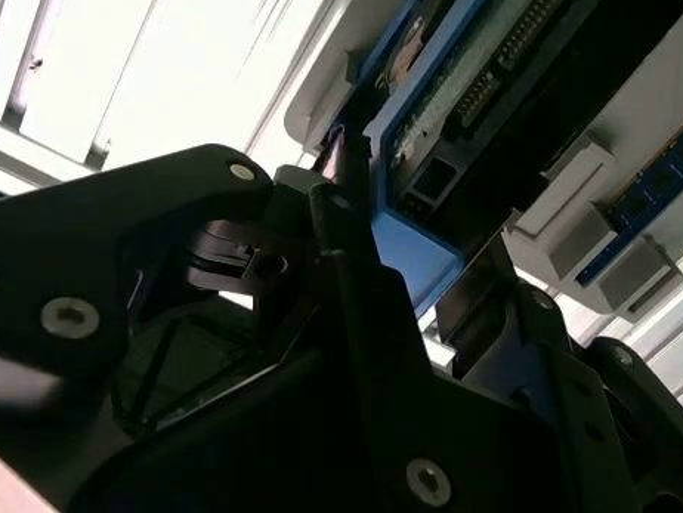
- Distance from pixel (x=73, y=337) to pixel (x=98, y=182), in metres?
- Roughly 0.034 m in a straight line.
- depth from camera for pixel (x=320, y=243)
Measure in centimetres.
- I'd estimate 10.2 cm.
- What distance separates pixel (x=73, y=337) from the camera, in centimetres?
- Looks like 6.8 cm.
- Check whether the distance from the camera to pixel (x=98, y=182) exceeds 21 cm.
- no
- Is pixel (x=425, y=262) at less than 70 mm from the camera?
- no
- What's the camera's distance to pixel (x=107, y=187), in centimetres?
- Maybe 9.2 cm.
